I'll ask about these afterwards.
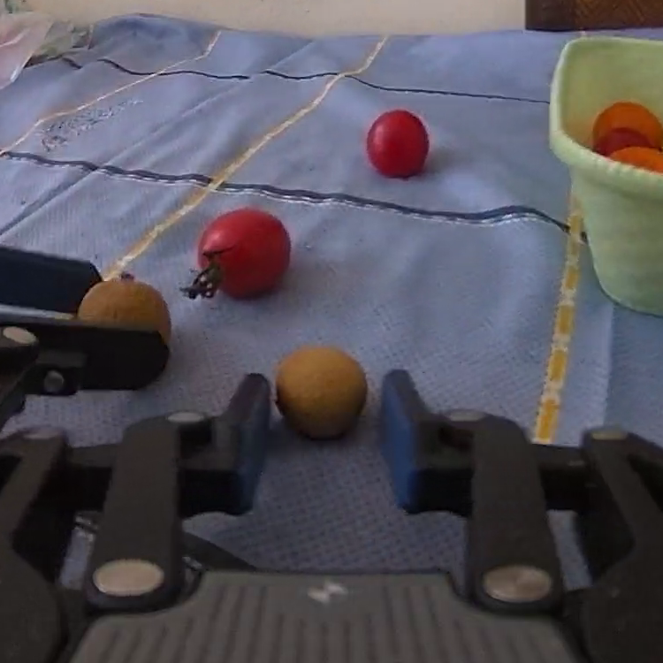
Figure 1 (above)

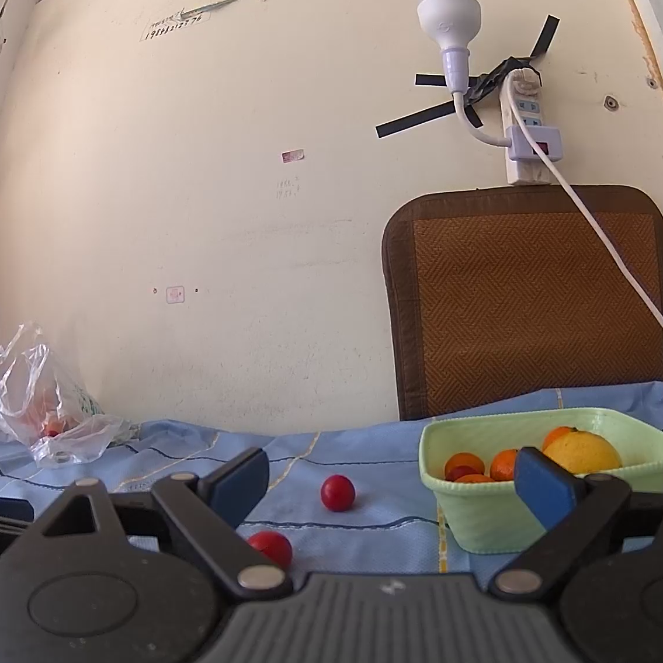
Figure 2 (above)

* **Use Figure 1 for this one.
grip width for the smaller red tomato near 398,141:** 28 millimeters.
